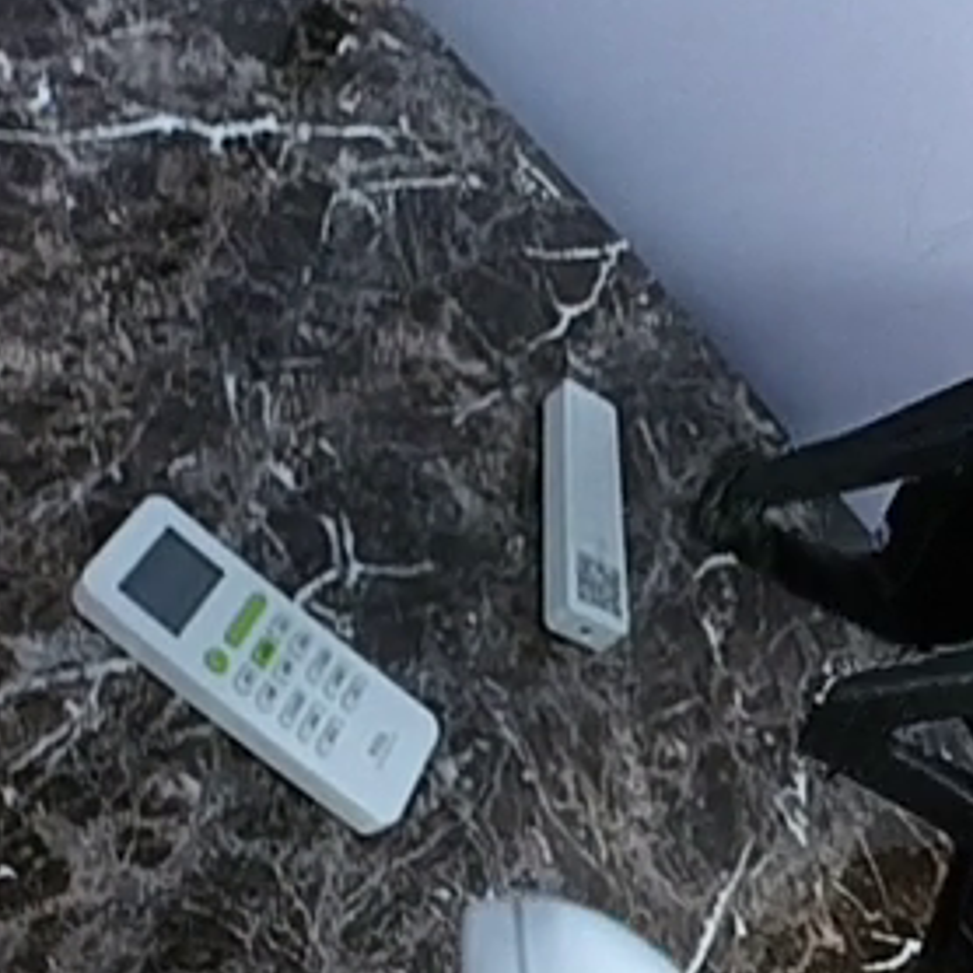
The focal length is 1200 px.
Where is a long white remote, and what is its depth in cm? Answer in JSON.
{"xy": [169, 593], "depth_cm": 39.4}
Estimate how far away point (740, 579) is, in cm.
66.1
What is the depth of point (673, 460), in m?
0.689
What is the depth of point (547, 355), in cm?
66.2
